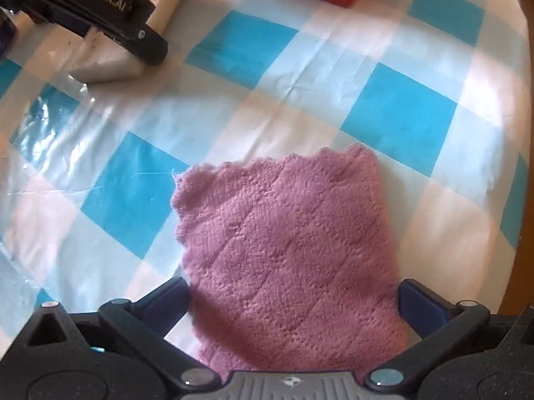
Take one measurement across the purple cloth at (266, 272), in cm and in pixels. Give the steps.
True span ~ 9.2 cm
Endpoints: (190, 285), (394, 252)
Apparent span = sqrt((394 - 190)**2 + (285 - 252)**2) = 207 px
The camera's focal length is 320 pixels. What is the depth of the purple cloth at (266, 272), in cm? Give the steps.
Depth = focal length * true span / apparent span = 320 * 9.2 / 207 = 14.2 cm
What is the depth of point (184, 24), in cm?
19.4
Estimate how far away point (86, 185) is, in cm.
16.6
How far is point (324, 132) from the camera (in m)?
0.169
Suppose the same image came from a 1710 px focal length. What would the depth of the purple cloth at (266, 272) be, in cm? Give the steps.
Depth = focal length * true span / apparent span = 1710 * 9.2 / 207 = 76.0 cm
